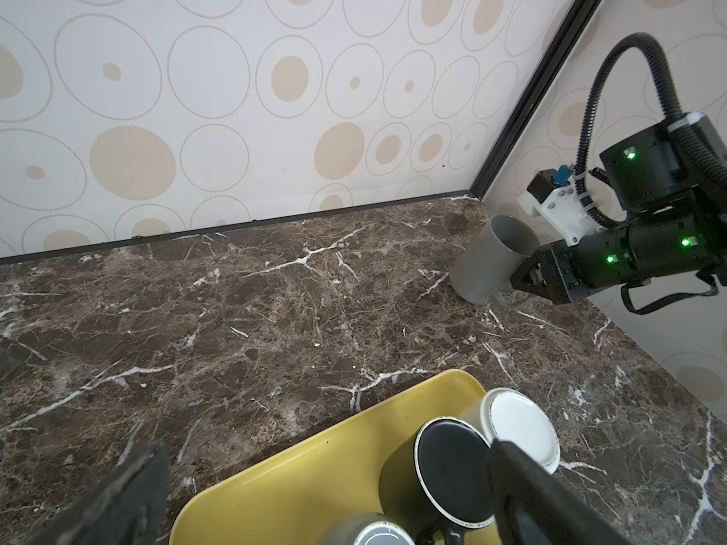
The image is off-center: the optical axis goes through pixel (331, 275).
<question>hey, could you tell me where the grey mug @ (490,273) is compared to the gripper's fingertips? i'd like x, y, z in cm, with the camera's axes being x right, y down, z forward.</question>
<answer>(23.3, -5.8, 36.8)</answer>
